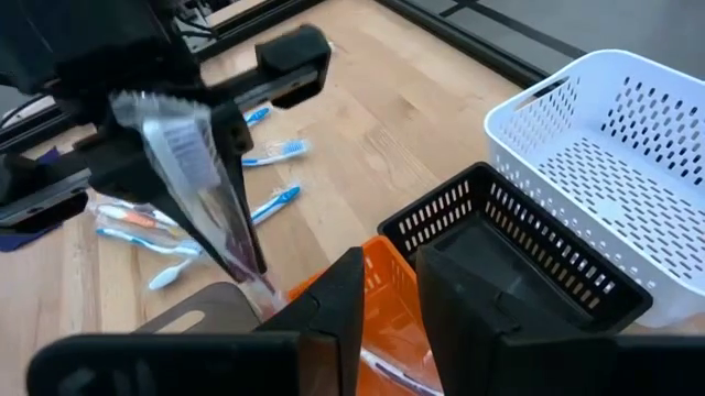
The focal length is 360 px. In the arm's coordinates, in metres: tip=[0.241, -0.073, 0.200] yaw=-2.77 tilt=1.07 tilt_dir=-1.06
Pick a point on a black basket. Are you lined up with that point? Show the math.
Black basket: at (495, 237)
Spot straight below the gripper: (437, 391)
Offset right in the image ≈ 0.068 m
Offset up in the image ≈ 0.120 m
Image right, in the arm's axes = (cos(yaw), sin(yaw)) = (cos(-2.77), sin(-2.77)) = (-0.932, -0.363)
Image up, in the arm's axes = (-sin(yaw), cos(yaw)) = (0.363, -0.932)
Move = offset right × image right + offset up × image up = 0.068 × (-0.932, -0.363) + 0.120 × (0.363, -0.932) = (-0.020, -0.137) m
New position = tip + move = (0.241, -0.073) + (-0.020, -0.137) = (0.221, -0.210) m
Distance to move = √((-0.020)² + (-0.137)²) = 0.138 m
Lined up (within 0.02 m)? 0.138 ≥ 0.02, so no
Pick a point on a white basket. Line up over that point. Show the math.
White basket: at (594, 143)
Spot straight below the gripper: (437, 391)
Offset right in the image ≈ 0.184 m
Offset up in the image ≈ 0.208 m
Image right, in the arm's axes = (cos(yaw), sin(yaw)) = (cos(-2.77), sin(-2.77)) = (-0.932, -0.363)
Image up, in the arm's axes = (-sin(yaw), cos(yaw)) = (0.363, -0.932)
Move = offset right × image right + offset up × image up = 0.184 × (-0.932, -0.363) + 0.208 × (0.363, -0.932) = (-0.096, -0.261) m
New position = tip + move = (0.241, -0.073) + (-0.096, -0.261) = (0.145, -0.334) m
Distance to move = √((-0.096)² + (-0.261)²) = 0.278 m
Lined up to begin with (within 0.02 m)? 0.278 ≥ 0.02, so no
